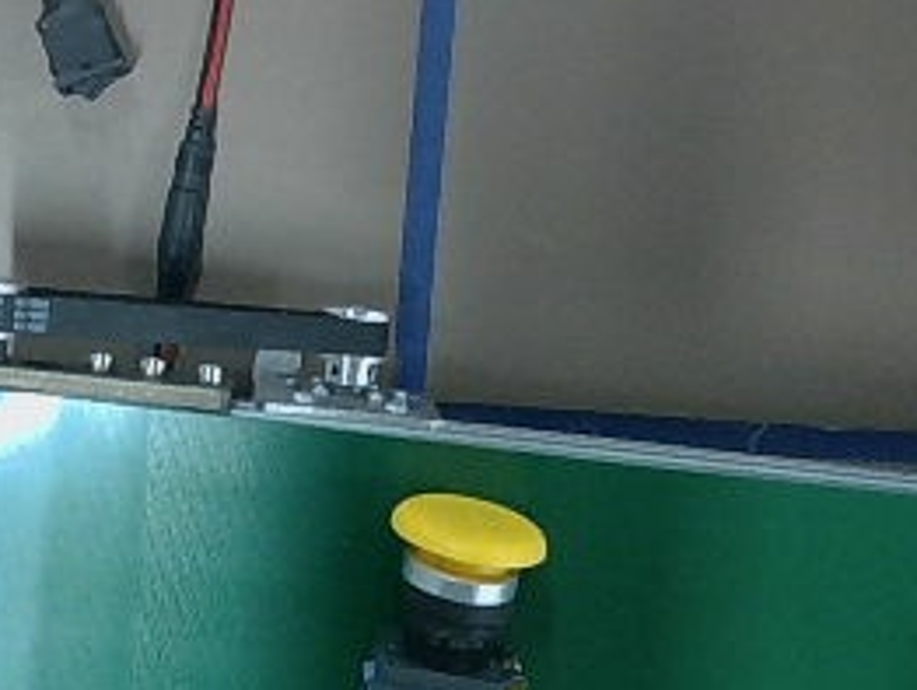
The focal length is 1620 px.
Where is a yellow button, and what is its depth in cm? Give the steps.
Pixel: (463, 534)
Edges: (392, 518), (545, 557)
Apparent size = sqrt((545 - 392)^2 + (557 - 518)^2) = 158 px
True size ≈ 3.9 cm
Depth = focal length * true size / apparent size = 1620 * 3.9 / 158 = 40.0 cm
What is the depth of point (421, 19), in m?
0.468
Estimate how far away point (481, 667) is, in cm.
40.5
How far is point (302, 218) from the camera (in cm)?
47.8
